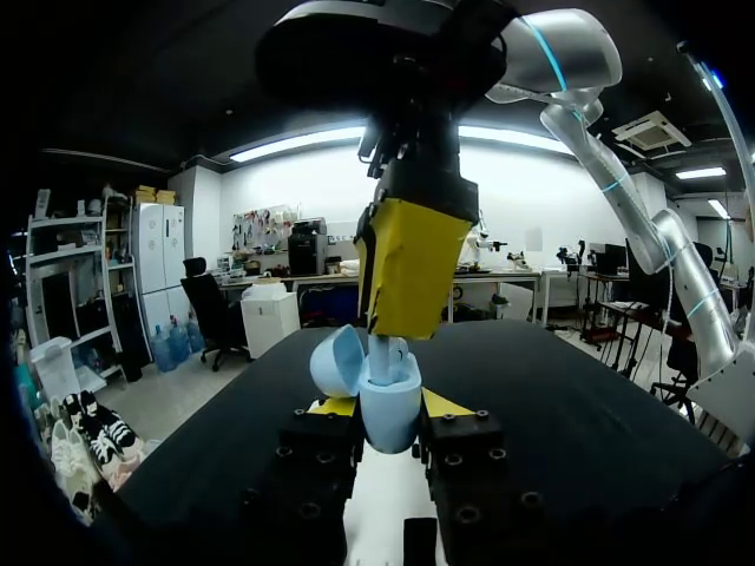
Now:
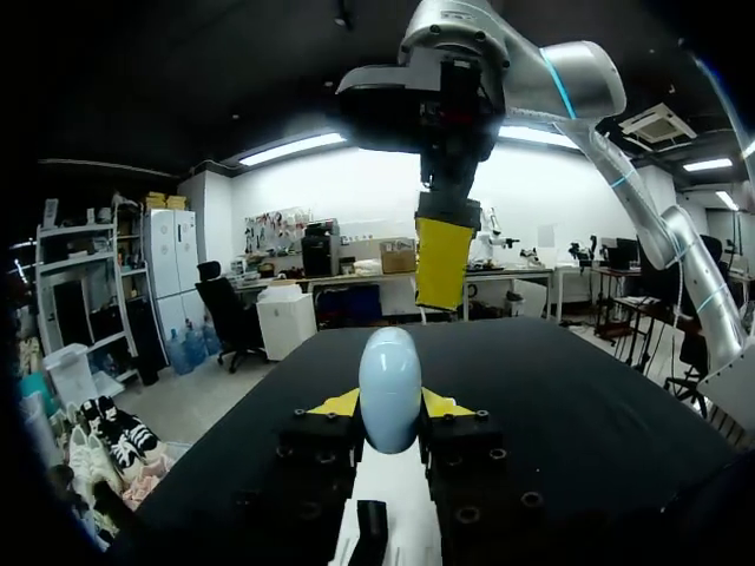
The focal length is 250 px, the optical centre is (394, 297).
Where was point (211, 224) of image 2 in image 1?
[199, 220]
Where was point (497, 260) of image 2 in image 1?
[483, 262]
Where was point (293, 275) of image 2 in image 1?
[278, 273]
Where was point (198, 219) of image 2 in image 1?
[187, 215]
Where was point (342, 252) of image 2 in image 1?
[328, 252]
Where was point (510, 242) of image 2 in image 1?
[497, 245]
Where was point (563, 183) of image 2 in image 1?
[552, 188]
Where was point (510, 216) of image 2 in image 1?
[497, 219]
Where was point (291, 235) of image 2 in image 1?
[279, 233]
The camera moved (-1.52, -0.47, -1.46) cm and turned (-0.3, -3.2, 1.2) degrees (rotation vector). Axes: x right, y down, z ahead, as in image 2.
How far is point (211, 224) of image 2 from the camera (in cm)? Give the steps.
In image 1: (199, 220)
Lens distortion: too large to triangulate
Estimated depth ≈ 278.4 cm
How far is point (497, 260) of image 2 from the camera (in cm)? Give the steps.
In image 1: (483, 262)
Lens distortion: small
Corrected for the turn = (483, 262) rotated by (0.3, 3.2, -1.2) degrees = (498, 258)
Shift in y = 258 - 260 = -2 px, too small to triangulate
Estimated depth ≈ 265.5 cm
